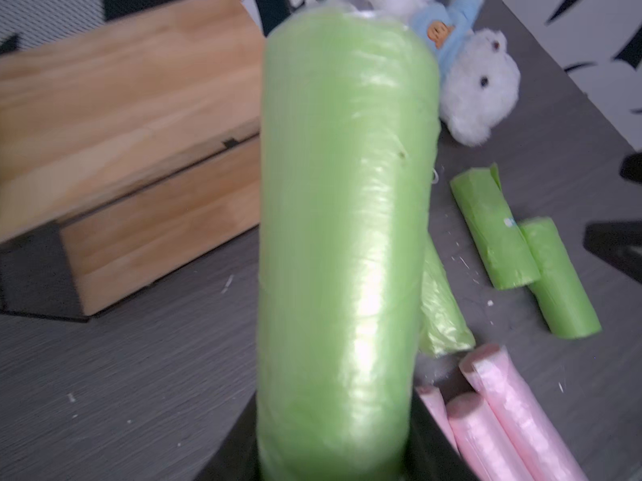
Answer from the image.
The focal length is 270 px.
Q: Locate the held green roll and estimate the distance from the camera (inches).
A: 346,250, 2.2 inches
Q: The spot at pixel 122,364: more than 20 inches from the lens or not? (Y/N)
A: N
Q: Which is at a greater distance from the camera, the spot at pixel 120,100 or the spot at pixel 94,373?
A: I think the spot at pixel 94,373.
